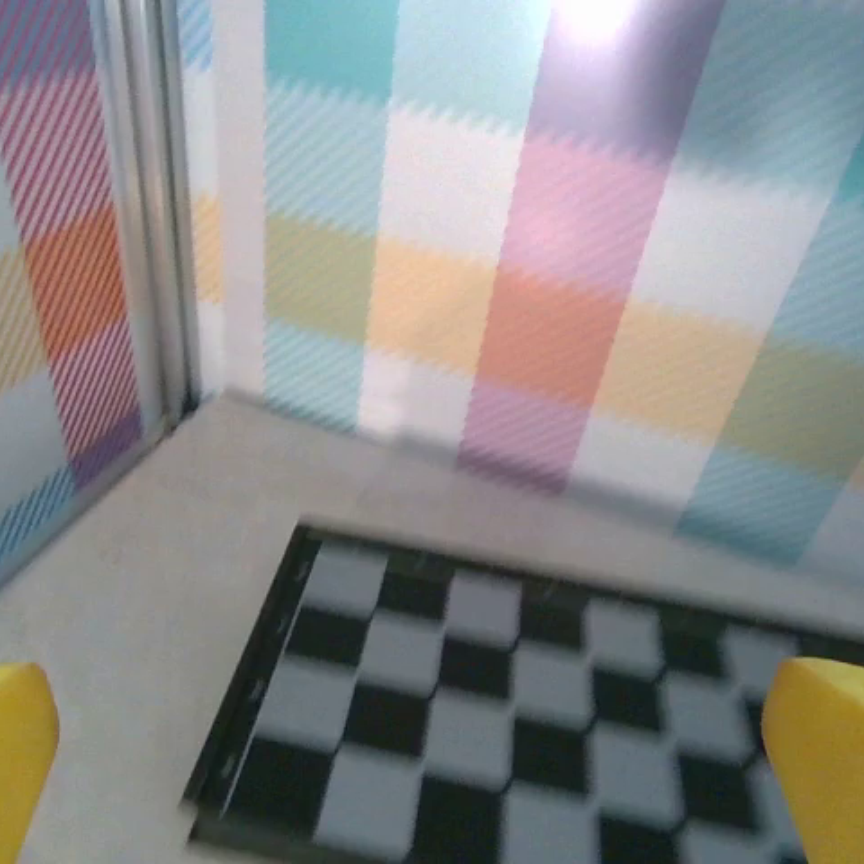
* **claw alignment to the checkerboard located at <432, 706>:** 1.4 cm right and 20.4 cm down
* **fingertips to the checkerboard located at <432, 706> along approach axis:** 18.9 cm
